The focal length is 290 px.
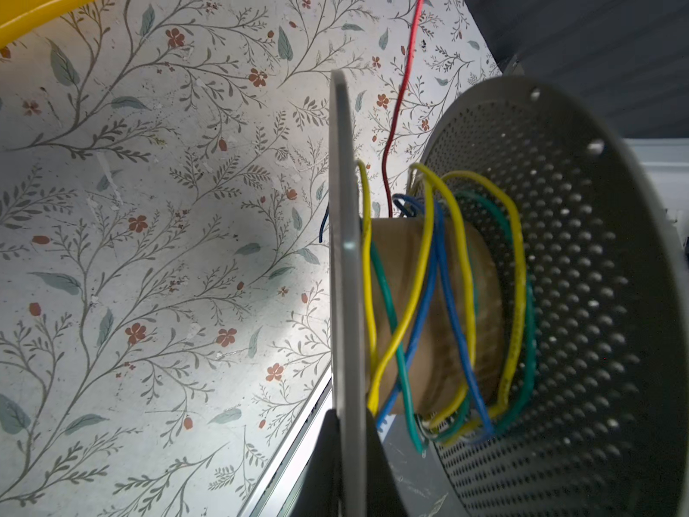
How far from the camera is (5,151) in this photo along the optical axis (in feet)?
0.70

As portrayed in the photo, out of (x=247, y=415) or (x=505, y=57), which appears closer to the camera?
(x=247, y=415)

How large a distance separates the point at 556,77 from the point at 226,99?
1.953 feet

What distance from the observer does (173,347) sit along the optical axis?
10.43 inches

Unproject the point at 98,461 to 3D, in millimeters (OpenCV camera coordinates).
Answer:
(-202, 156, 238)

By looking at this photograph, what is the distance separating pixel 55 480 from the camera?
0.738 feet

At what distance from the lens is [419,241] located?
11.5 cm

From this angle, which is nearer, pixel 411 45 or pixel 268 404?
pixel 268 404

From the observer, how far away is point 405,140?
404mm

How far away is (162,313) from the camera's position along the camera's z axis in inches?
10.27

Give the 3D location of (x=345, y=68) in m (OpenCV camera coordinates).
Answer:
(0.001, -0.218, 0.357)

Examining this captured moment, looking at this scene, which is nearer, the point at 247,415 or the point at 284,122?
the point at 247,415

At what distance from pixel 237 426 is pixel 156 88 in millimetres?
307

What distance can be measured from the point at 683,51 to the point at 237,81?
2.086 ft

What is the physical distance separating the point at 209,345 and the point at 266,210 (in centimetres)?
13.8

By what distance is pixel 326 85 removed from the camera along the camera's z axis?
1.127 ft

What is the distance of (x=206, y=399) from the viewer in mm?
278
